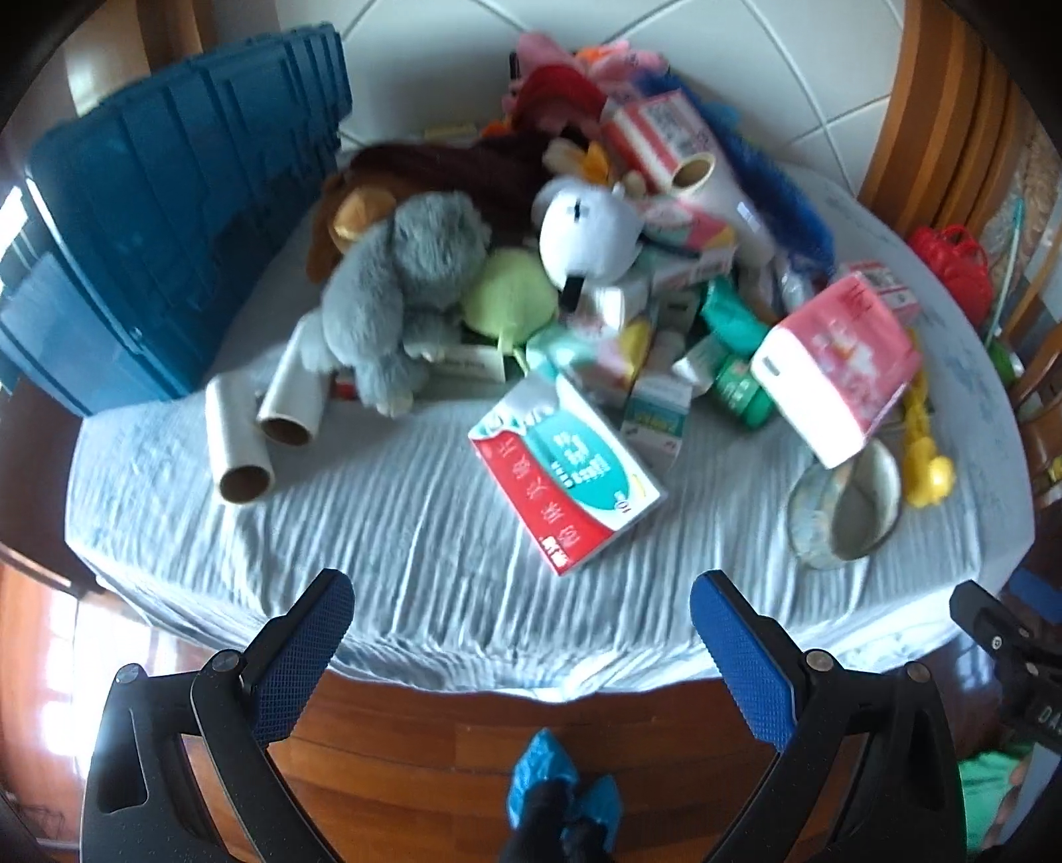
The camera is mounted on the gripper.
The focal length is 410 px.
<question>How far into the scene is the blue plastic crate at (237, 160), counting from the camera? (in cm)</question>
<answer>In this image, the depth of the blue plastic crate at (237, 160) is roughly 24 centimetres.</answer>
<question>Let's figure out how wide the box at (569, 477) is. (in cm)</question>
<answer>The box at (569, 477) has a width of 7 centimetres.</answer>
